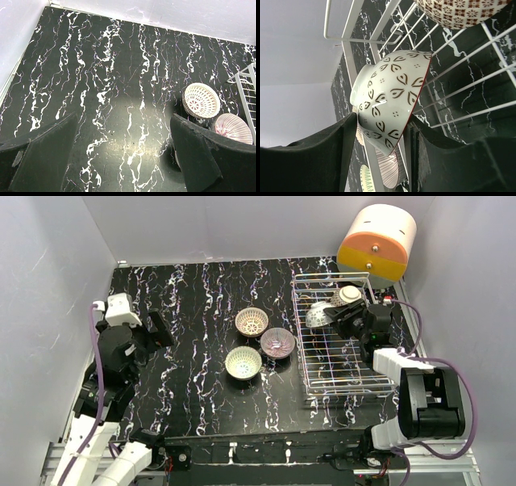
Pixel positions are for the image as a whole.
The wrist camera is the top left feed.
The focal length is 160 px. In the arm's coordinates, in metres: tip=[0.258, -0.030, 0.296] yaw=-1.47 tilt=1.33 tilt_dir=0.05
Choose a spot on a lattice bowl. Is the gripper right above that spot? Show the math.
Lattice bowl: at (201, 100)
Where the gripper would land: (104, 152)
Offset right in the picture ≈ 0.292 m
Offset up in the picture ≈ 0.160 m
Picture right, in the arm's axes = (cos(yaw), sin(yaw)) = (cos(-1.47), sin(-1.47)) = (0.101, -0.995)
Picture up, in the arm's axes = (-sin(yaw), cos(yaw)) = (0.995, 0.101)
Move = offset right × picture right + offset up × picture up = 0.292 × (0.101, -0.995) + 0.160 × (0.995, 0.101) = (0.189, -0.274) m
New position = tip + move = (0.258, -0.030) + (0.189, -0.274) = (0.447, -0.304) m
Length of the move = √(0.189² + (-0.274)²) = 0.333 m
Lined up (within 0.02 m)? 0.333 ≥ 0.02, so no
